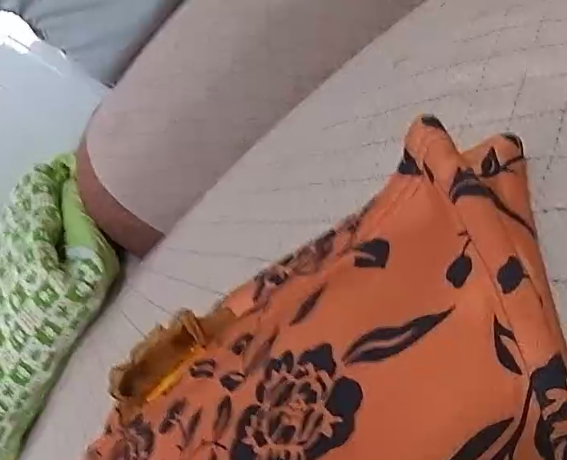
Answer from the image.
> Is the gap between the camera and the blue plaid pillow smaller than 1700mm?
I can't tell, because I don't see any blue plaid pillow.
